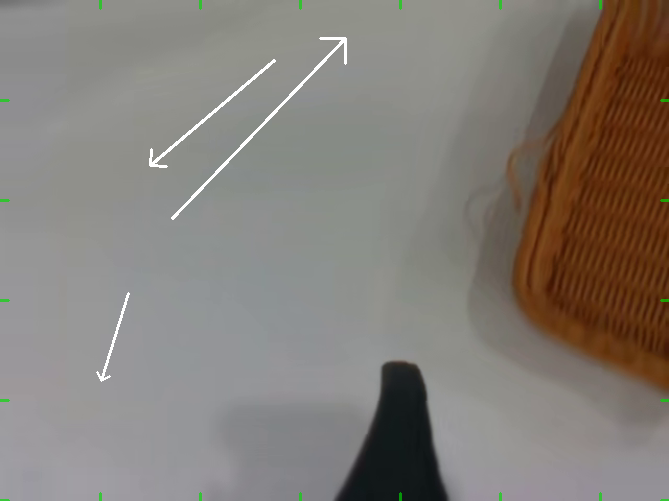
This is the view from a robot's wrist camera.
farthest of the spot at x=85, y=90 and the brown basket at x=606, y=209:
the spot at x=85, y=90
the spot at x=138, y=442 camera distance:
45 centimetres
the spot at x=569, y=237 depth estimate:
45 centimetres
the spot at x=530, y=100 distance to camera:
53 centimetres
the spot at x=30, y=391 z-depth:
46 centimetres
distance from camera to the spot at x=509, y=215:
49 centimetres
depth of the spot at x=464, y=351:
46 centimetres
